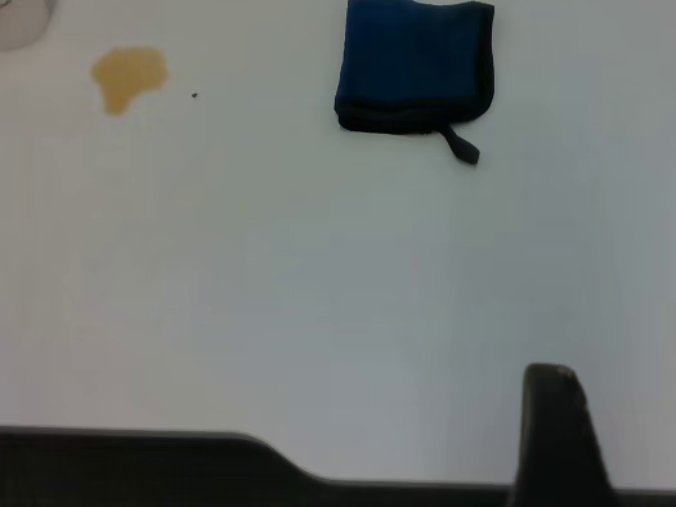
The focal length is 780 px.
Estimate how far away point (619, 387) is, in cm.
46.4
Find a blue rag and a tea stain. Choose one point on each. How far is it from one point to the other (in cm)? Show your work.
Blue rag: pixel (415, 63), depth ≈ 56.6 cm
Tea stain: pixel (126, 77), depth ≈ 58.2 cm
Difference across the image ≈ 21.3 cm
Depth difference = 58.2 - 56.6 = 1.6 cm
Straight-line distance = sqrt(difference across the image^2 + depth difference^2) = sqrt(21.3^2 + 1.6^2) = 21.4 cm
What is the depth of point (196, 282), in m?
0.502
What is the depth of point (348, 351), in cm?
47.8
